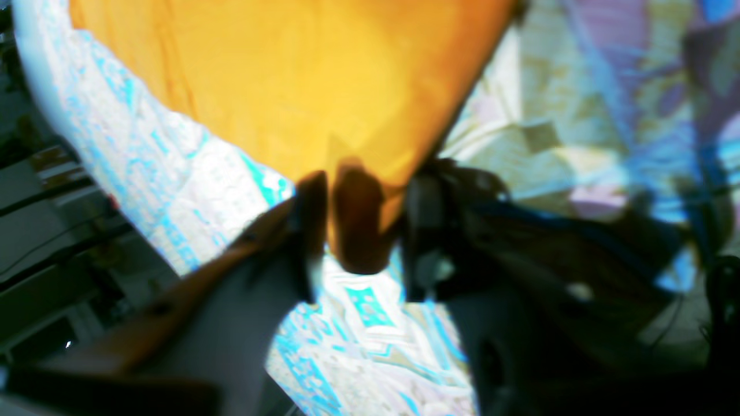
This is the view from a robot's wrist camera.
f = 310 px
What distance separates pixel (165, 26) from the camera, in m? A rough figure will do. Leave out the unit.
0.18
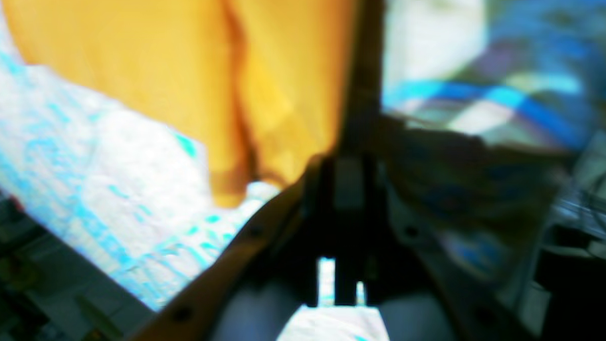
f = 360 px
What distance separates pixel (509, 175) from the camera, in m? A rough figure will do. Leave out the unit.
0.10
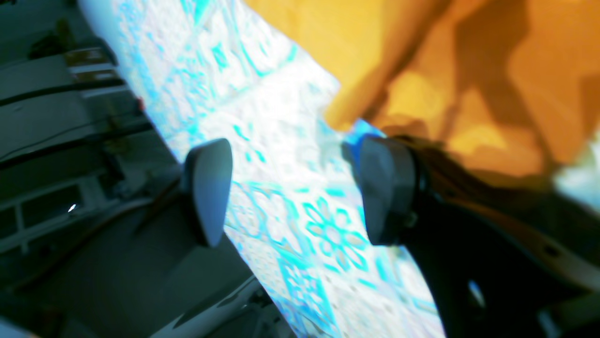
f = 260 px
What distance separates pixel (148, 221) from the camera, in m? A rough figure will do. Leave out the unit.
0.07
